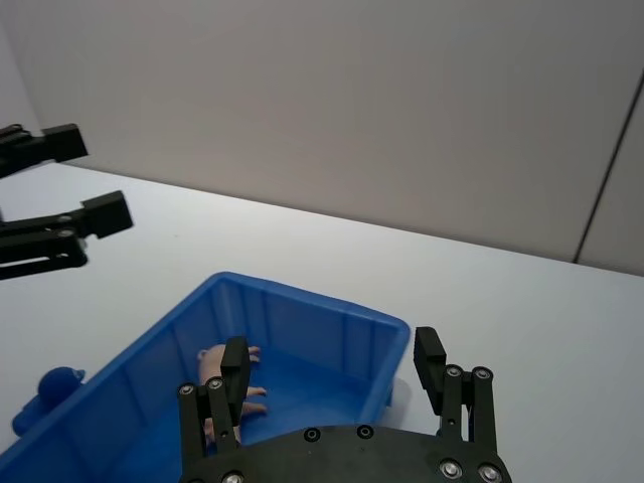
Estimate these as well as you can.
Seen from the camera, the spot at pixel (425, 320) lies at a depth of 15.9 inches.
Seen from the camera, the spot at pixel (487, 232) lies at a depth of 20.2 inches.
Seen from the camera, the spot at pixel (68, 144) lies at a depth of 9.0 inches.
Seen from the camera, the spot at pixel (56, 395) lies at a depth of 11.5 inches.
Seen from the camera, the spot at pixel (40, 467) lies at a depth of 8.9 inches.
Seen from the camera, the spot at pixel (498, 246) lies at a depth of 20.2 inches.
